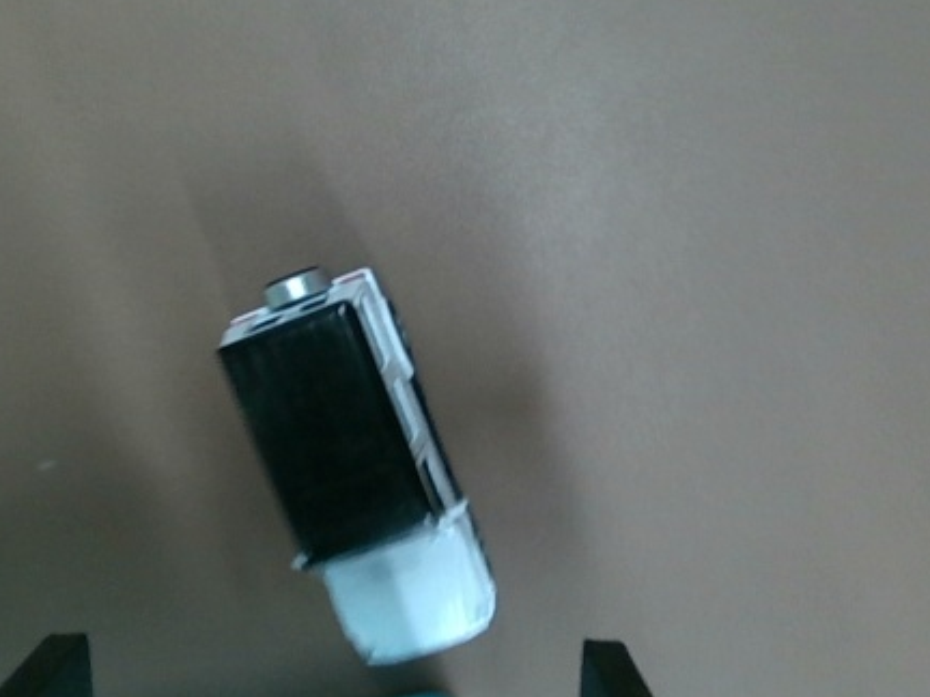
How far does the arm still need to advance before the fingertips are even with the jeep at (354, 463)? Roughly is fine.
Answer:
About 7 centimeters
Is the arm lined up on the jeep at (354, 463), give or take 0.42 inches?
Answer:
No
